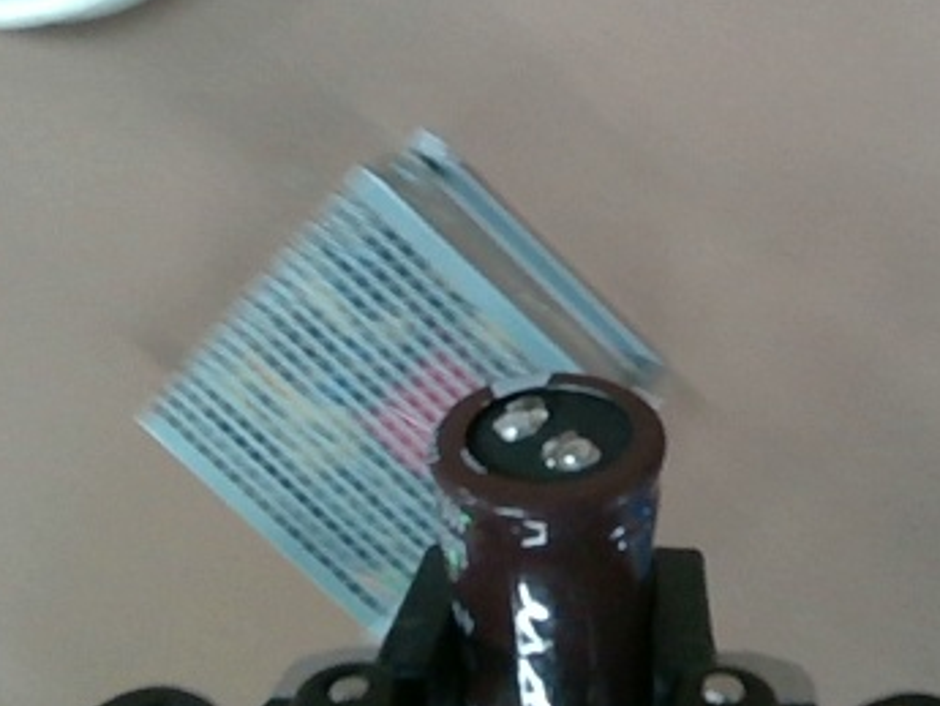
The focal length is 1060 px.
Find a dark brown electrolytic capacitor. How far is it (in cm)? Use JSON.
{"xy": [549, 467], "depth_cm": 13.4}
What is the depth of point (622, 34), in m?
0.298
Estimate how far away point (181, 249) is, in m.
0.333
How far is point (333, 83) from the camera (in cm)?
31.3
